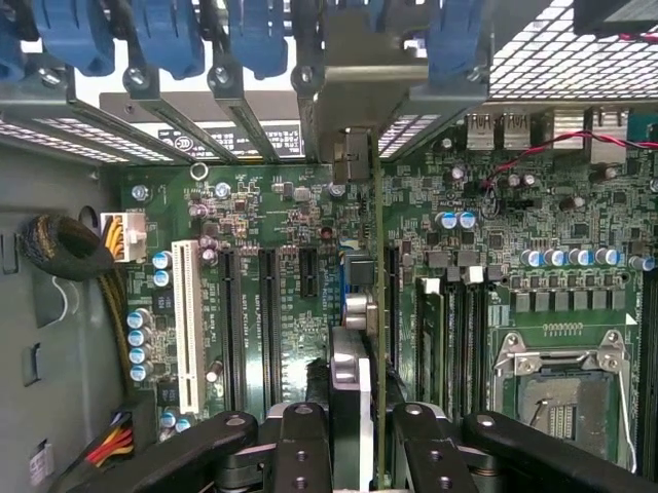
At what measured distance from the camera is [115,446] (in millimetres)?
180

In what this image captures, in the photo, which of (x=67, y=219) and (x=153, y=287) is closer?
(x=67, y=219)

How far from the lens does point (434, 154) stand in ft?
0.68

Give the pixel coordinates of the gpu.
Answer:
[377,309]

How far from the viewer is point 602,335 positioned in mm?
218

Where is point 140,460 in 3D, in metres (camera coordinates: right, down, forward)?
(-0.038, 0.043, 0.082)

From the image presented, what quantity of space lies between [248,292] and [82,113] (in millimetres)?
120

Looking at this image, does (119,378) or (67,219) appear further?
(119,378)

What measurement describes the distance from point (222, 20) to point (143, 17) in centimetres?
1.7

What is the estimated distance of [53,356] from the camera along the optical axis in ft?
0.54

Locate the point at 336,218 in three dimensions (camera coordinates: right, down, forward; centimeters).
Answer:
(0.4, -1.7, 20.9)

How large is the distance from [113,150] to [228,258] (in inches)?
2.77

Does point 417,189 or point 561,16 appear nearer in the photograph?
point 561,16

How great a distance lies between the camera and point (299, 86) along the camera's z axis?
0.10 m

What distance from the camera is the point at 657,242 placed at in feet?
0.70

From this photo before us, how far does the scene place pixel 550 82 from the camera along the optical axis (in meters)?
0.15

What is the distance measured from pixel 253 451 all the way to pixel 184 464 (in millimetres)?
16

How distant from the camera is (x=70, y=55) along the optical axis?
8.7 centimetres
